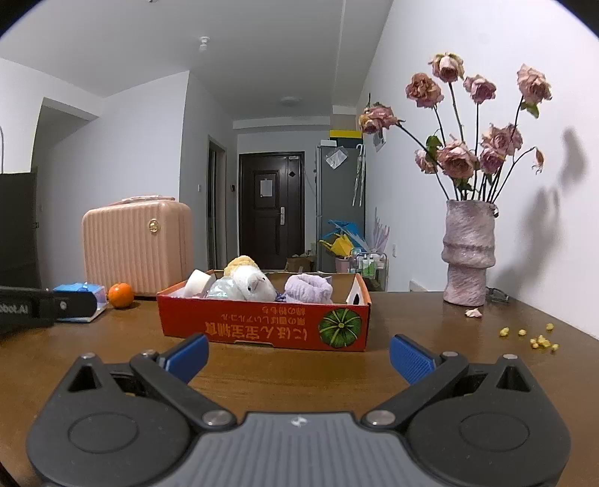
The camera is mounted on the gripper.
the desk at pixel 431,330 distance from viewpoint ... 446 millimetres
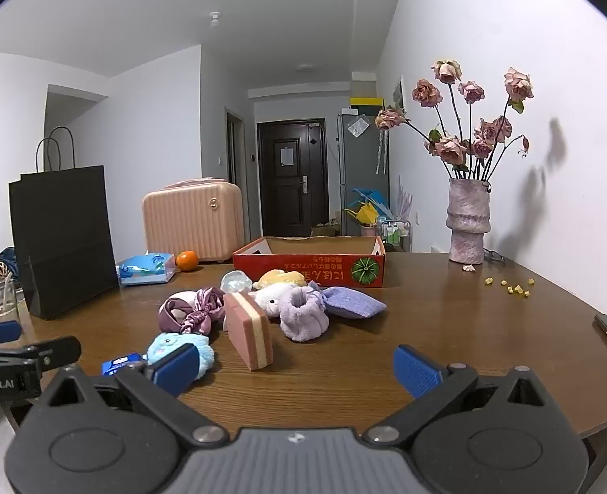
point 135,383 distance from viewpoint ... 68 millimetres
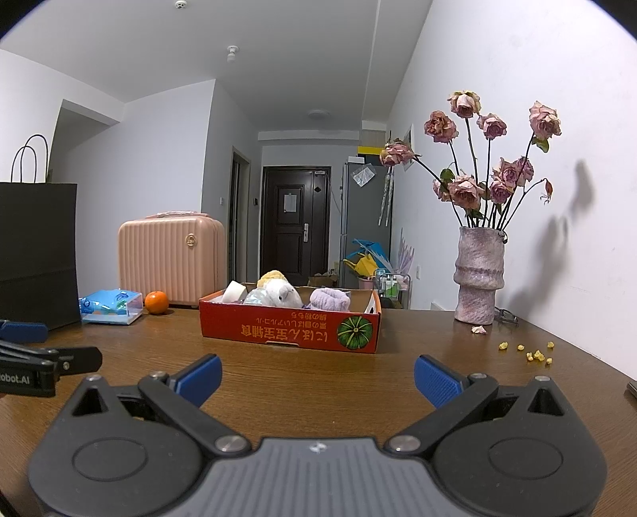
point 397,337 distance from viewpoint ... 587 millimetres
